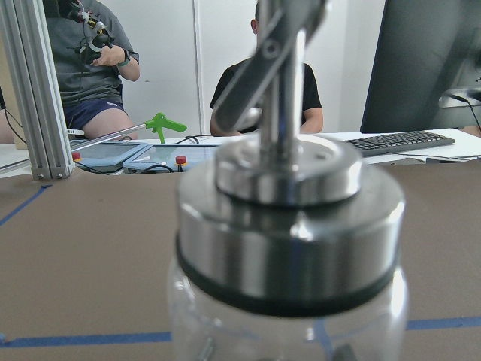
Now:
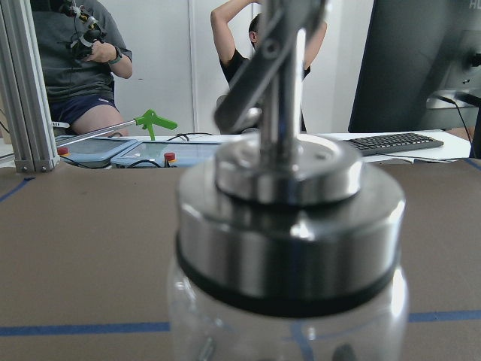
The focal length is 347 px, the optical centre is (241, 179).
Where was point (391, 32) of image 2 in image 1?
[403, 32]
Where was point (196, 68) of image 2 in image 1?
[202, 69]
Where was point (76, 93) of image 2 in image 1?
[85, 97]
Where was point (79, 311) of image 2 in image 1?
[105, 320]
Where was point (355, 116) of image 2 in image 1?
[367, 116]
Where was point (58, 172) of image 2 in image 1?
[75, 179]
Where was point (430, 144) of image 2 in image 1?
[441, 142]
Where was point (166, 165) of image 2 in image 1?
[179, 170]
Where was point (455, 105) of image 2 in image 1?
[467, 103]
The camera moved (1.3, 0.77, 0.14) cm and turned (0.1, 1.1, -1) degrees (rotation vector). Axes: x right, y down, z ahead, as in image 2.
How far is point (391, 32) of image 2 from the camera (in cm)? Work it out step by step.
Same point in image 1: (403, 32)
Lens distortion: small
Corrected for the turn = (403, 32) rotated by (-0.1, -1.1, 1) degrees = (397, 37)
Shift in x = 397 - 391 = 6 px, too small to triangulate
Depth by eye ≈ 68.4 cm
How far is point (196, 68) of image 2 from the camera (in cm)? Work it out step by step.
Same point in image 1: (202, 69)
Lens distortion: small
Corrected for the turn = (202, 69) rotated by (-0.1, -1.1, 1) degrees = (197, 69)
Shift in x = 197 - 196 = 1 px, too small to triangulate
Depth by eye ≈ 241.1 cm
